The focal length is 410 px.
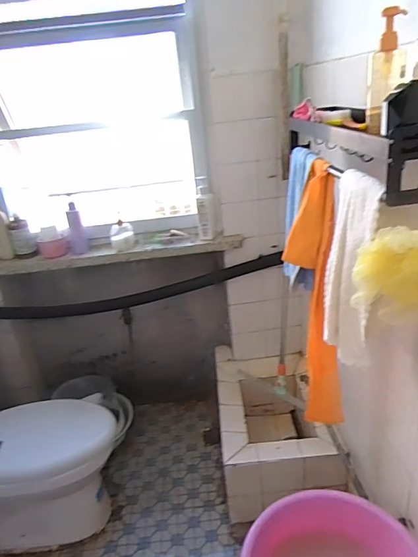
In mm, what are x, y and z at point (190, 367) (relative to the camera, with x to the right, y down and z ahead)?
(-102, 479, 2241)

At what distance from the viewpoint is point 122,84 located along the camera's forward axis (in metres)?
2.510

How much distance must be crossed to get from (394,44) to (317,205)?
36.9cm

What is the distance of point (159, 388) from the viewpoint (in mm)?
2394

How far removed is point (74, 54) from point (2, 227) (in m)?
1.027

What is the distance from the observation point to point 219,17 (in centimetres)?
145.3

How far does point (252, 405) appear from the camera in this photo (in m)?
2.005

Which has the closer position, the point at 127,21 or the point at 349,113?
the point at 349,113

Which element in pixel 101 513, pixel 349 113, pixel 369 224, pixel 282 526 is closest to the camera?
pixel 369 224

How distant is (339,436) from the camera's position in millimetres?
1452

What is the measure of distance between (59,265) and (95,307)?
0.349m

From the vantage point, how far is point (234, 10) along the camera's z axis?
1413 millimetres

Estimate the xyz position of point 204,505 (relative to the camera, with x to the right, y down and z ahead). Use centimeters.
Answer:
(-1.8, 96.5, 175.7)

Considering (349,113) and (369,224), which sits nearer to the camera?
(369,224)

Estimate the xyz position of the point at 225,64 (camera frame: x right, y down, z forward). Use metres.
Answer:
(0.059, -0.782, 1.517)

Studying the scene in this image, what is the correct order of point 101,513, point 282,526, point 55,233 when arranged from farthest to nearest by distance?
point 55,233 → point 101,513 → point 282,526

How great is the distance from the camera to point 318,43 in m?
1.330

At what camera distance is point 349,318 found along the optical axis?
0.815m

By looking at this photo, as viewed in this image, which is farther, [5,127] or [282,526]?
[5,127]

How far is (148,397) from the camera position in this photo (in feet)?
8.061

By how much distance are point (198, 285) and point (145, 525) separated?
1.057 metres

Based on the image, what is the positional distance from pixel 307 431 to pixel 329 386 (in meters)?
0.809

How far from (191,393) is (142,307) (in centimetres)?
59.5
